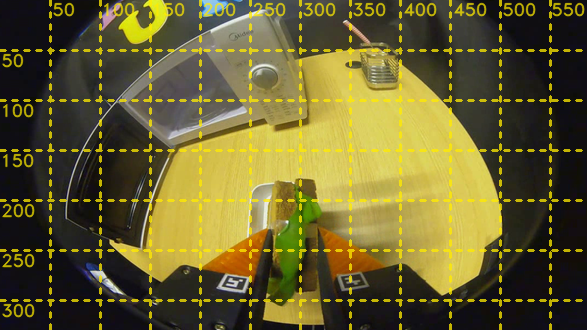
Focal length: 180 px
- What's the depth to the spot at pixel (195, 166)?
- 40.1 cm
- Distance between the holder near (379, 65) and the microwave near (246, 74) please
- 32.9 cm
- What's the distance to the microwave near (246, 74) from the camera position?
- 23.1 cm
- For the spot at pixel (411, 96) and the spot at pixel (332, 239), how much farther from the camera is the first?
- 19.6 cm
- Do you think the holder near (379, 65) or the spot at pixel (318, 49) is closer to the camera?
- the holder near (379, 65)
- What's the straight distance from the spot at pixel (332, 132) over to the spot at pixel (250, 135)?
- 18.1 cm
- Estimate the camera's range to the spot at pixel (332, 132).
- 32.9 cm
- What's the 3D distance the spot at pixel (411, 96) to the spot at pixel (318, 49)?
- 44.6 cm
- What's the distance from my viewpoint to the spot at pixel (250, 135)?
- 38.9 cm
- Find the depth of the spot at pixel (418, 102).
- 30.0 cm
